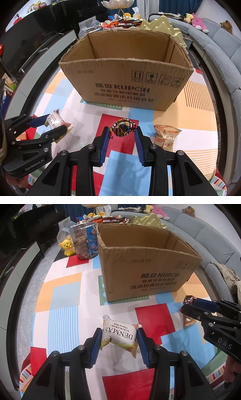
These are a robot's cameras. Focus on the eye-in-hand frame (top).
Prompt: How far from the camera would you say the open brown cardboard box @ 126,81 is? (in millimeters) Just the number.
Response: 151

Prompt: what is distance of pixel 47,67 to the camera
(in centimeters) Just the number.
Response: 90.6

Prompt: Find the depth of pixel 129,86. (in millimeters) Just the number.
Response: 162

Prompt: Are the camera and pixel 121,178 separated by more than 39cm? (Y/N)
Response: N

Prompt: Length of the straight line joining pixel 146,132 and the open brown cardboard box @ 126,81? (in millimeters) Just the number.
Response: 133

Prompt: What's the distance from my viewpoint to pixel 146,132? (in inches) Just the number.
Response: 8.3

